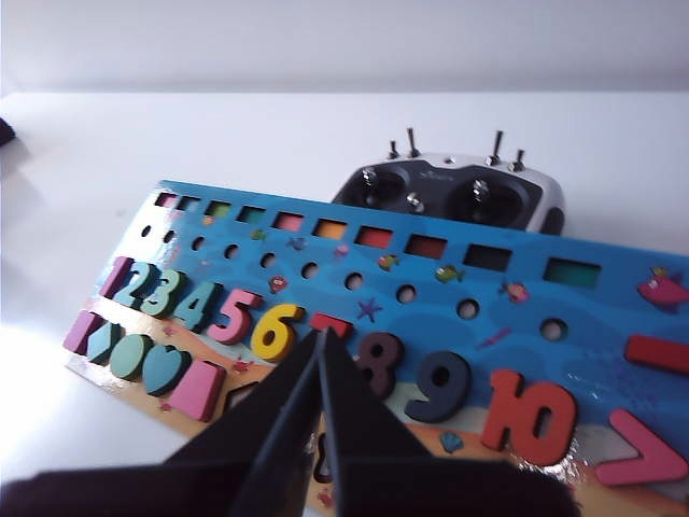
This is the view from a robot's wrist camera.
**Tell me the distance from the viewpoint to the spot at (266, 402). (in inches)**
4 inches.

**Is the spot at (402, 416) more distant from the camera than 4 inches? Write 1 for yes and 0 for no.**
1

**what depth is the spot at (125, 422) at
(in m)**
0.34 metres.

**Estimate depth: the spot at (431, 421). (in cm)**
25 centimetres.

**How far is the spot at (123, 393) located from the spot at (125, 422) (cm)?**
2 centimetres.

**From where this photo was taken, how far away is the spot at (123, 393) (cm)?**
35 centimetres.

